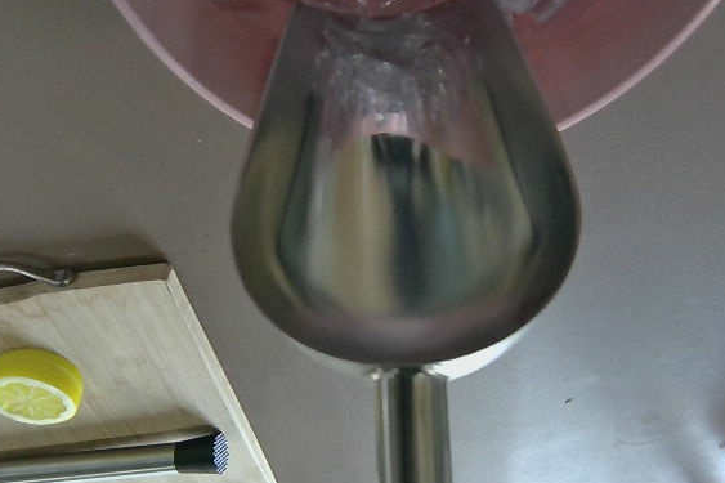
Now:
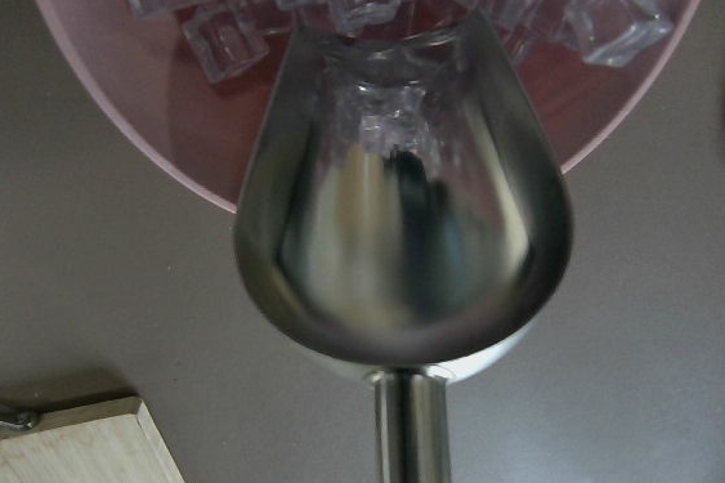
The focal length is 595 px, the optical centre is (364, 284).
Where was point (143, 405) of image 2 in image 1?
[173, 272]
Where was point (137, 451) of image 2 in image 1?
[166, 314]
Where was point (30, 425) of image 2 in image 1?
[67, 282]
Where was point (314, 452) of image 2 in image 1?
hidden
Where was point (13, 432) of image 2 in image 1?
[51, 287]
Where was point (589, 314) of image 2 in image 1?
[620, 221]
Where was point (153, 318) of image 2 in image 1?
[183, 190]
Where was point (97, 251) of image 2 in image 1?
[127, 119]
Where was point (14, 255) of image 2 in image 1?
[46, 117]
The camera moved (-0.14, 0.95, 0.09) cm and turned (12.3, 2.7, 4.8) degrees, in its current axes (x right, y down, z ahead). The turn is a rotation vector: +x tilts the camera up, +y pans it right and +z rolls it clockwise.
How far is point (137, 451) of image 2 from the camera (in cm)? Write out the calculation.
In image 1: (166, 314)
Lens distortion: small
With the camera's turn undone = (166, 314) rotated by (-12.3, -2.7, -4.8) degrees = (135, 466)
Parallax in y = 466 − 451 = 15 px
Pixels from centre = 466 − 284 = 182 px
Depth = (focal length × move down − pixels from centre × move ahead) ÷ parallax = (595 × 0.95 − 182 × 0.09) ÷ 15 = (565.25 − 16.38) ÷ 15 = 548.87 ÷ 15 = 36.6 cm
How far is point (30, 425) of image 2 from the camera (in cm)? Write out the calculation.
In image 1: (67, 282)
Lens distortion: small
With the camera's turn undone = (67, 282) rotated by (-12.3, -2.7, -4.8) degrees = (29, 441)
Parallax in y = 441 − 425 = 16 px
Pixels from centre = 441 − 284 = 157 px
Depth = (focal length × move down − pixels from centre × move ahead) ÷ parallax = (595 × 0.95 − 157 × 0.09) ÷ 16 = (565.25 − 14.13) ÷ 16 = 551.12 ÷ 16 = 34.4 cm
